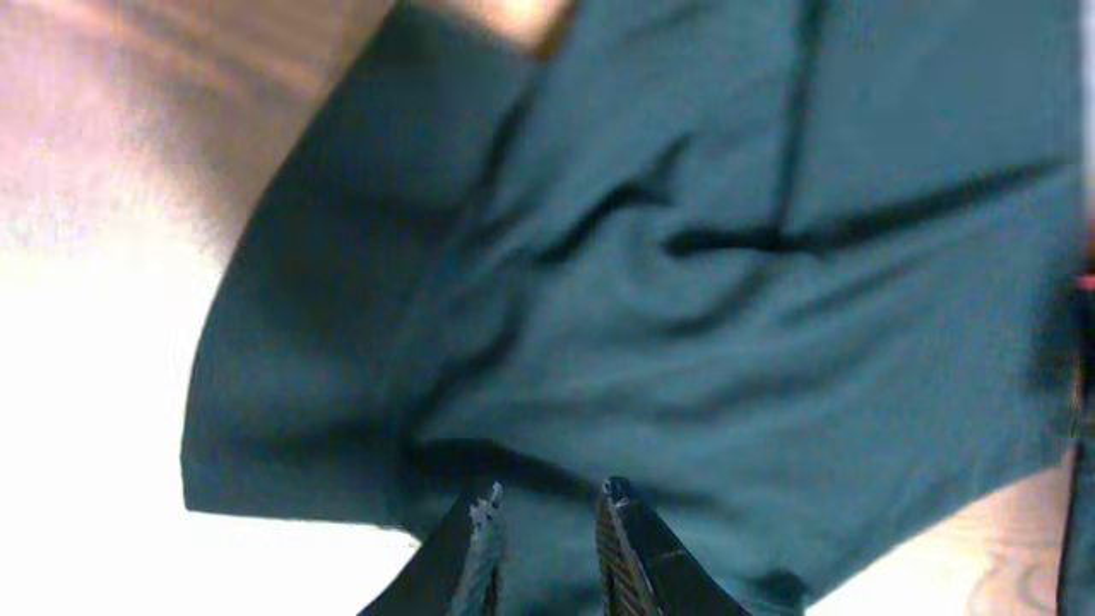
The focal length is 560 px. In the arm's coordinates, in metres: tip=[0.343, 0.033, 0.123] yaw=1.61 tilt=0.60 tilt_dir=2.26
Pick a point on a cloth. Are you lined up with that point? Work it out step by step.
Cloth: pixel (674, 257)
Spot straight below the gripper: (380, 361)
Offset right in the picture ≈ 0.141 m
Offset up in the picture ≈ 0.040 m
Picture right, in the arm's axes = (cos(yaw), sin(yaw)) = (cos(1.61), sin(1.61)) = (-0.039, 0.999)
Picture up, in the arm's axes = (-sin(yaw), cos(yaw)) = (-0.999, -0.039)
Move = offset right · picture right + offset up · picture up = 0.141 · (-0.039, 0.999) + 0.040 · (-0.999, -0.039) = (-0.045, 0.139) m
Goal = tip + move = (0.343, 0.033) + (-0.045, 0.139) = (0.298, 0.172) m
Distance to move = √((-0.045)² + 0.139²) = 0.146 m
Lined up (within 0.02 m)? 0.146 ≥ 0.02, so no
